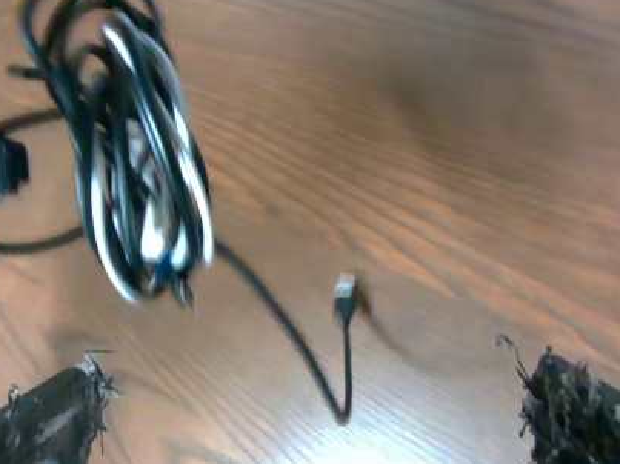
**Question:** Which has more distance from the camera: pixel 111,178 or pixel 514,42?
**Answer:** Pixel 514,42.

**Question:** Roughly how far is pixel 262,85 from pixel 559,211 in the actual scene? Roughly is fine.
**Answer:** 29 cm.

**Question:** Pixel 333,36 is how far from the camera? Roughly is fine.
**Answer:** 46 cm.

**Question:** Pixel 559,211 — depth? Roughly is fine.
**Answer:** 33 cm.

